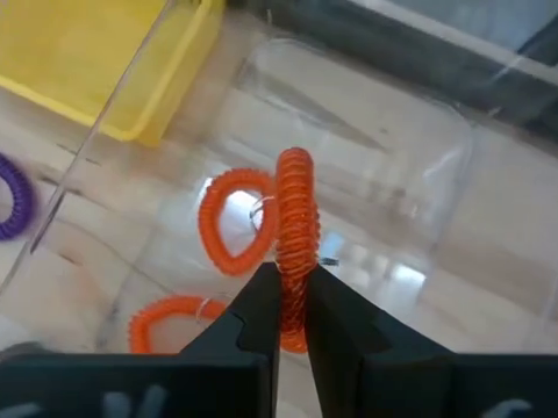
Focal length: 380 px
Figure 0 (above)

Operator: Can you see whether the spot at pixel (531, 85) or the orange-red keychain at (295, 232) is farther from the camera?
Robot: spot at pixel (531, 85)
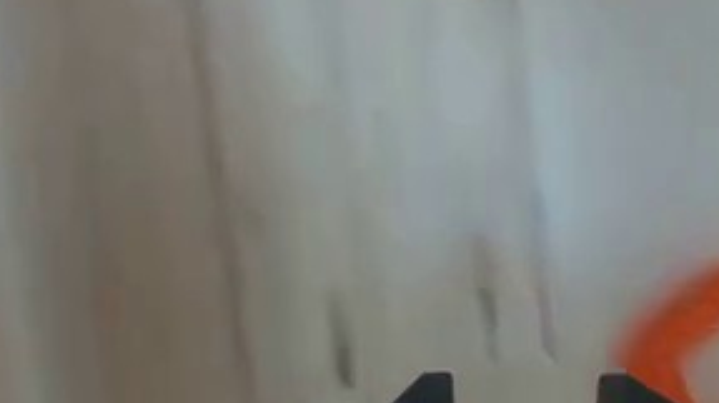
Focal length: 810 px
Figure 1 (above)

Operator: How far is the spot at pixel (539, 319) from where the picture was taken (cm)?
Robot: 14.1
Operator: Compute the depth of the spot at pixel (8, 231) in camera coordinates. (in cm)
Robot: 13.7
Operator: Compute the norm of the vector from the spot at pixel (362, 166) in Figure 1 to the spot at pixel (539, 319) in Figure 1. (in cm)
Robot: 4.1
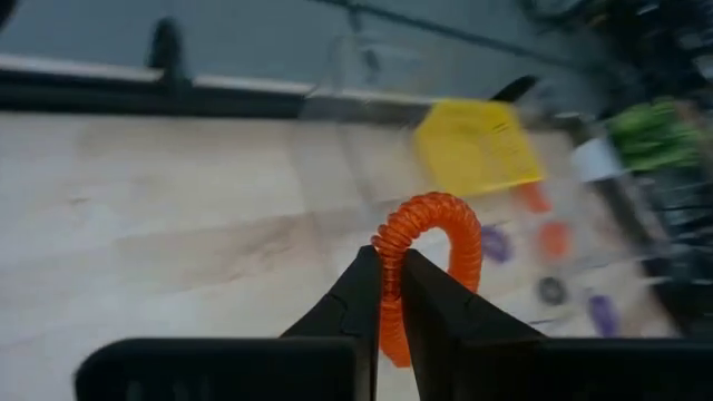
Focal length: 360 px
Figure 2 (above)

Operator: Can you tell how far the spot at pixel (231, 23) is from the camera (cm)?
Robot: 159.4
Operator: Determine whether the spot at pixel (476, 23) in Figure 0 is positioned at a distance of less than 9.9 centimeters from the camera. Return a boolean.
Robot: False
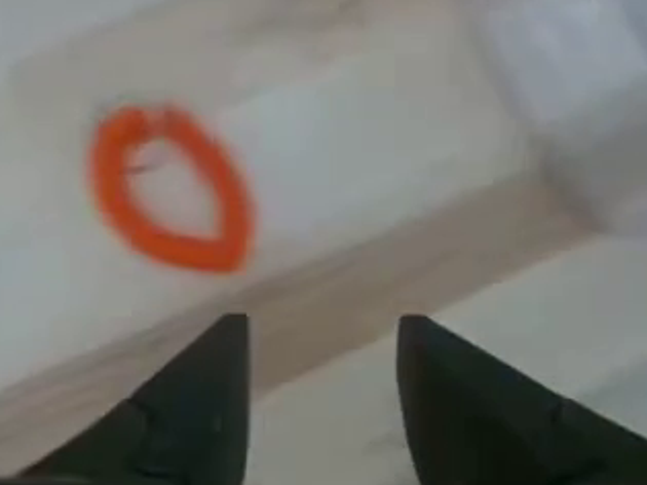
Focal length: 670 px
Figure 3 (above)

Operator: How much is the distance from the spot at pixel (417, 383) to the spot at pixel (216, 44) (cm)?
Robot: 16.0
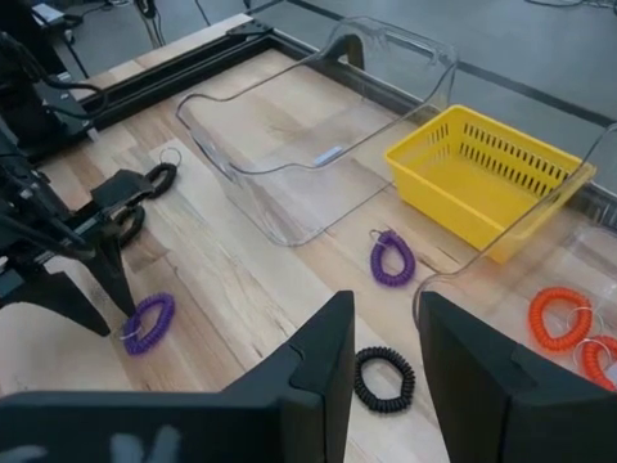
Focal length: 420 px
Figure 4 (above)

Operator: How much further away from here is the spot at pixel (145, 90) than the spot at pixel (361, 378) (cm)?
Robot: 33.5
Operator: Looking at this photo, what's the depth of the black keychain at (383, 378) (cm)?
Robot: 30.8
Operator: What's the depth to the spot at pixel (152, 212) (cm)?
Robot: 48.2
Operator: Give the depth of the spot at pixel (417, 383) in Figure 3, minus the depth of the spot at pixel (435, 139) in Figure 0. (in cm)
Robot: -12.7
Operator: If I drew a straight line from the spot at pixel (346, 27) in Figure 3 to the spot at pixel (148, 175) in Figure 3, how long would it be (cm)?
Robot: 8.3
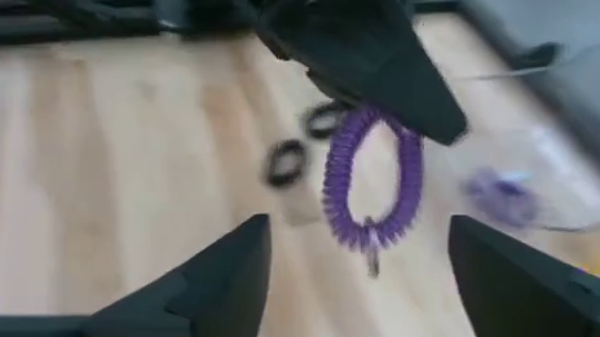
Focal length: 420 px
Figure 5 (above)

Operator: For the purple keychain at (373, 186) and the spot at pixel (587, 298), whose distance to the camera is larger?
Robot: purple keychain at (373, 186)
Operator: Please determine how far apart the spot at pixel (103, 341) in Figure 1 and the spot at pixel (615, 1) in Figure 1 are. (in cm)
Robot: 10.5
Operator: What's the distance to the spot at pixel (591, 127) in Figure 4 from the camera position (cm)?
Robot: 169.1
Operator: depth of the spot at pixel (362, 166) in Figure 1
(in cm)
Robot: 14.0
